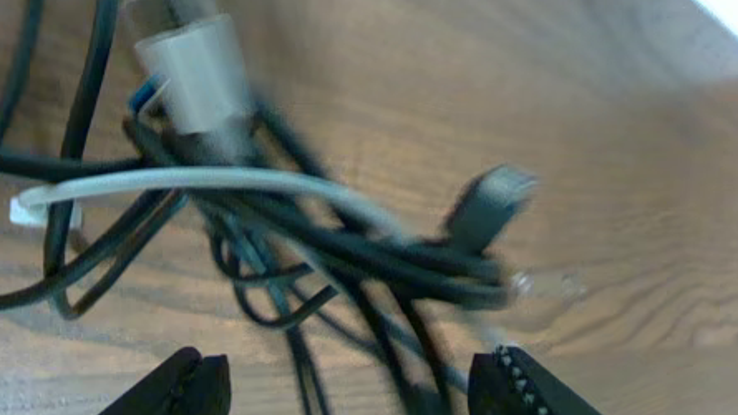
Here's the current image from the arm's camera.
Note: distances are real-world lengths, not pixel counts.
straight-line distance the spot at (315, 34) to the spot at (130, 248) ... 130 millimeters
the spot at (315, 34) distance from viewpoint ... 255 millimeters
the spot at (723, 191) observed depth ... 566 millimeters
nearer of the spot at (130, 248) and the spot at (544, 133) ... the spot at (130, 248)
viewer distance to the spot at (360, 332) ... 263 millimeters
